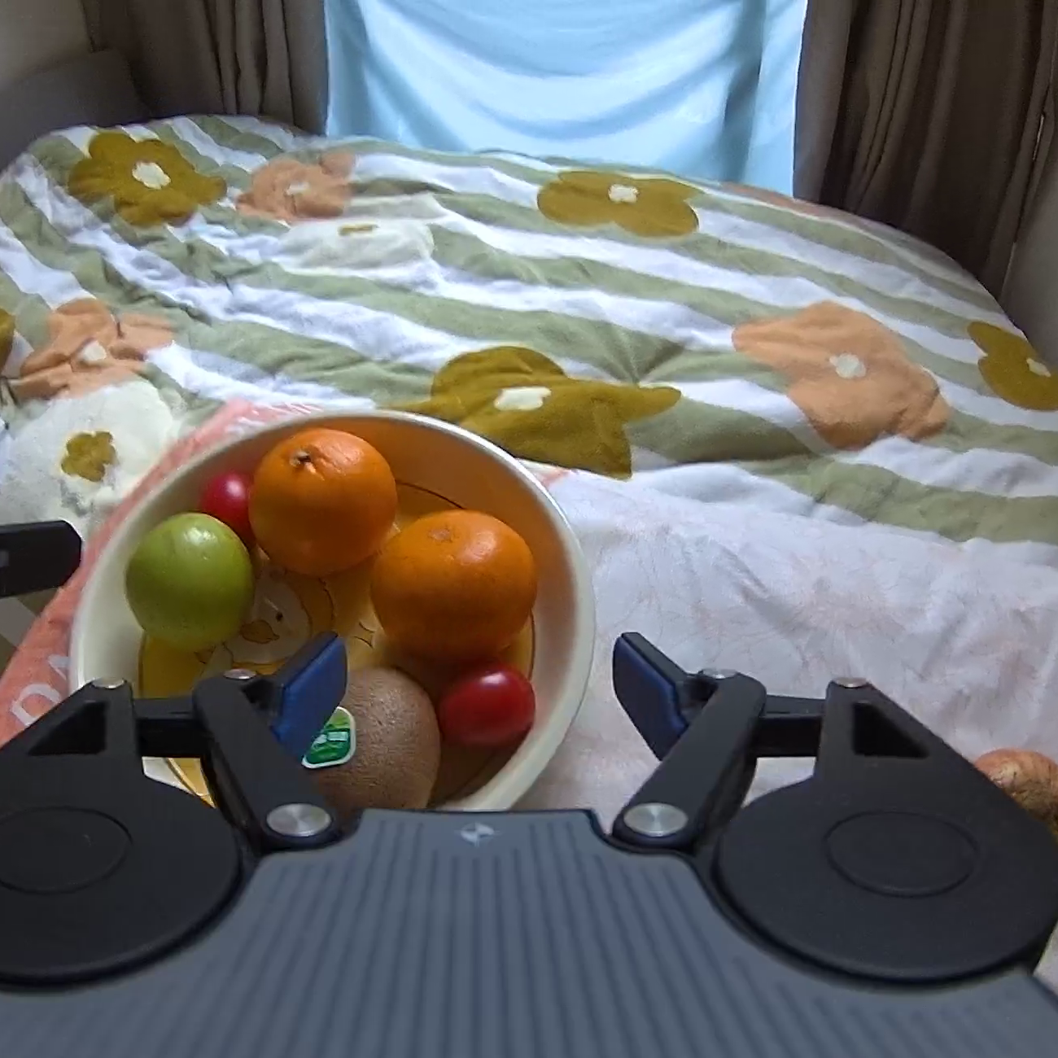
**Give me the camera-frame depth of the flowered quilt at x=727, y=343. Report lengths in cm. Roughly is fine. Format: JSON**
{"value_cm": 66}

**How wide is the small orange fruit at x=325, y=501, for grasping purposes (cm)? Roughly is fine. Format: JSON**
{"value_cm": 6}

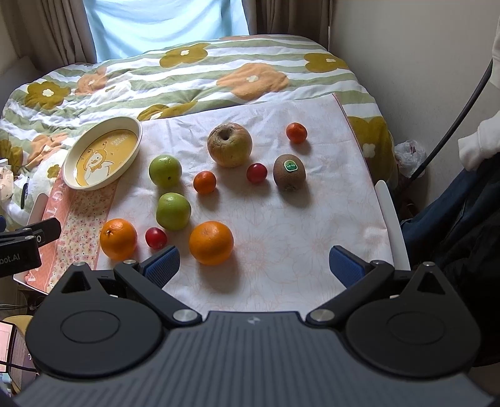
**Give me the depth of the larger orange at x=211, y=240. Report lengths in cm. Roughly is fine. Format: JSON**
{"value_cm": 28}

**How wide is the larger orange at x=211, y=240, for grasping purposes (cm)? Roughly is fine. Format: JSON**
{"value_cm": 6}

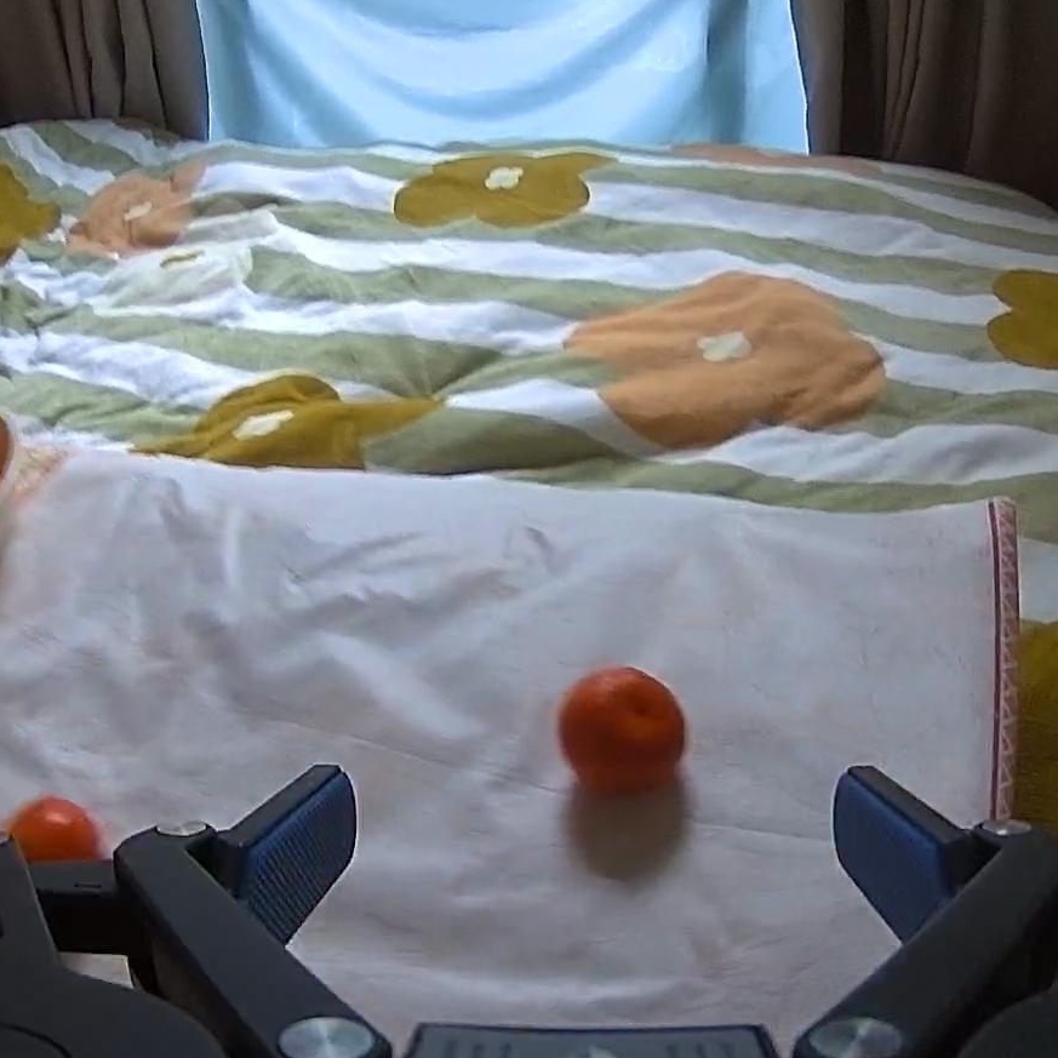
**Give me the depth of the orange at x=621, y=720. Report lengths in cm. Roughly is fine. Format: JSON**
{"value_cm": 26}

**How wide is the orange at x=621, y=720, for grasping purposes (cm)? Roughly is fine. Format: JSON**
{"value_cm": 4}

